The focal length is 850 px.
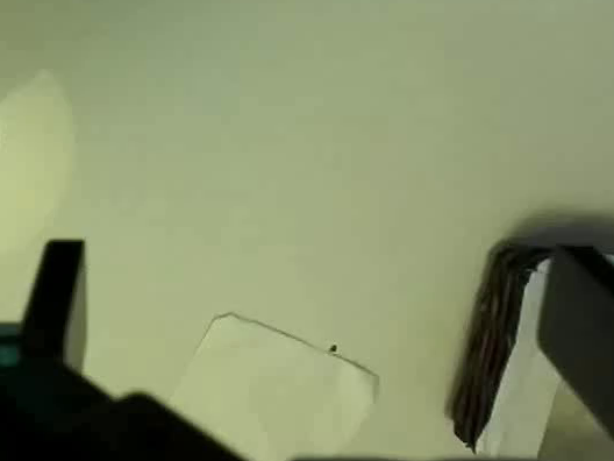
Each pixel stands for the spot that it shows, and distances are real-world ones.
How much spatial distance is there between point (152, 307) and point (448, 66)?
0.742 ft

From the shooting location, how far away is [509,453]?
560 millimetres

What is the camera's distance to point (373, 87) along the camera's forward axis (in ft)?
1.68

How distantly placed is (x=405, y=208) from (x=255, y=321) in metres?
0.12

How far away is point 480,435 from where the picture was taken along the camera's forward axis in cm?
56.2

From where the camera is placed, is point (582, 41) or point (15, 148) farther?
point (582, 41)

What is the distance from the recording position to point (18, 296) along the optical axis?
463mm

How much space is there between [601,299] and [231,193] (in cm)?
35.6

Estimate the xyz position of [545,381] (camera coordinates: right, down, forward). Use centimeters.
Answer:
(14.0, 8.9, 55.3)

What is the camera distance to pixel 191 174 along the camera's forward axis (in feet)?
1.58

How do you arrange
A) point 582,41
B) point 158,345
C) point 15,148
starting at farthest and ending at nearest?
point 582,41 → point 158,345 → point 15,148

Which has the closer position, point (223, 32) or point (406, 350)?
point (223, 32)

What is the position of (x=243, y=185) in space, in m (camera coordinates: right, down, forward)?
(-0.037, -0.026, 0.496)

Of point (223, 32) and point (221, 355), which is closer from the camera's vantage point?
point (223, 32)

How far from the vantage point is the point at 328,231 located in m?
0.53

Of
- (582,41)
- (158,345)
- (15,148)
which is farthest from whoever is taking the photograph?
(582,41)

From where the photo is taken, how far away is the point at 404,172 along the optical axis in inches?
21.03

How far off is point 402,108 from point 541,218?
0.12m

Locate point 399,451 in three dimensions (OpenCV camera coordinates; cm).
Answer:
(5.7, 14.3, 58.6)

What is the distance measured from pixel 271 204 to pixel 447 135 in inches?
4.60

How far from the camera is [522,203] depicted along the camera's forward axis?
1.873 feet

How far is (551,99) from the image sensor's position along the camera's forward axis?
558 mm

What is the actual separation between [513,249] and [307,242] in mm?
138
